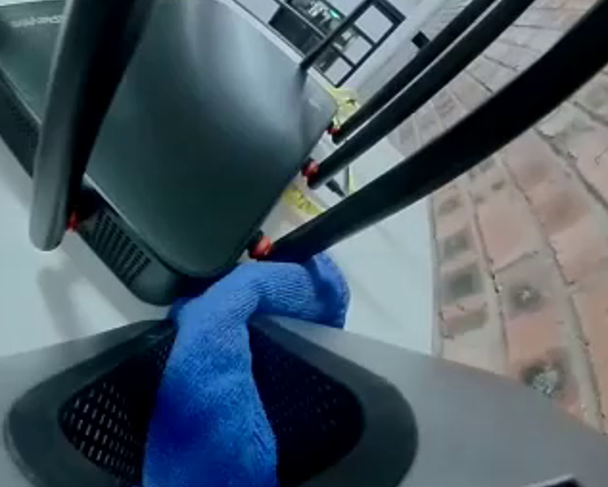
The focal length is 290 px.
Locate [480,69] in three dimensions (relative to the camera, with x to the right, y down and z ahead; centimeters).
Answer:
(47.6, -40.3, 64.0)

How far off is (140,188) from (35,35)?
10.3cm

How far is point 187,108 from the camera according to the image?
0.419ft

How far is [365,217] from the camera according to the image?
0.121m

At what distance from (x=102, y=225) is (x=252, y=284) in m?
0.063

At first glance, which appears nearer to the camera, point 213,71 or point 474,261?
point 213,71

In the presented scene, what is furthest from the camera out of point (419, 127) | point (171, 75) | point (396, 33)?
point (396, 33)

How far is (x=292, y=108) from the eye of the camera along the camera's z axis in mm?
203

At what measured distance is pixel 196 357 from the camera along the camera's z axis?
9.9 cm

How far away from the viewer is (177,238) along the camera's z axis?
0.099 m

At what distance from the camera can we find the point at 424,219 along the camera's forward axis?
1.339ft

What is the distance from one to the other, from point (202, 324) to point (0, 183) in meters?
0.116

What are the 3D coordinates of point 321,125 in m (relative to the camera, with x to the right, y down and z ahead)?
(0.016, -0.091, 0.218)

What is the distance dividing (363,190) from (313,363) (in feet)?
0.225

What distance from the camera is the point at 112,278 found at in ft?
0.373

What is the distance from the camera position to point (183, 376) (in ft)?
0.311

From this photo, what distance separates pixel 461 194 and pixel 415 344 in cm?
26.8

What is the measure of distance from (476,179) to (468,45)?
12.70 inches

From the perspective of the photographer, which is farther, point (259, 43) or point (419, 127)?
point (419, 127)

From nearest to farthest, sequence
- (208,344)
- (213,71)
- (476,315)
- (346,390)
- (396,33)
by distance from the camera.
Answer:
(346,390), (208,344), (213,71), (476,315), (396,33)

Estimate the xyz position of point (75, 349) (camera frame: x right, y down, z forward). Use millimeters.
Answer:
(-63, 35, 68)

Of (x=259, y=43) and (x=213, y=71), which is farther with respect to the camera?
(x=259, y=43)

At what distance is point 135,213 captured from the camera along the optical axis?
0.297 feet
